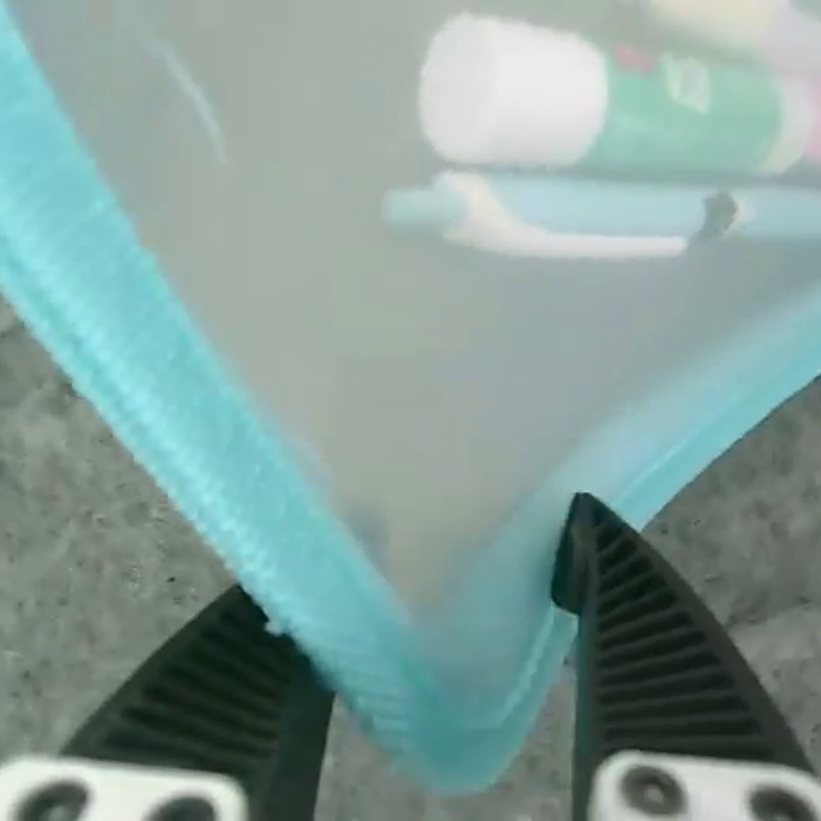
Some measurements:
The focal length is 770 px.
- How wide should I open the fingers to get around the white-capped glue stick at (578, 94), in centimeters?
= 2.4
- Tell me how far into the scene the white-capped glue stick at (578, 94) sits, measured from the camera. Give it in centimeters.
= 16.2
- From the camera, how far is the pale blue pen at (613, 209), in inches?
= 6.6
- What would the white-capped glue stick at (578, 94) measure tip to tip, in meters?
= 0.080
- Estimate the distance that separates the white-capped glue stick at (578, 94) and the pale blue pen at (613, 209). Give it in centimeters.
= 2.5
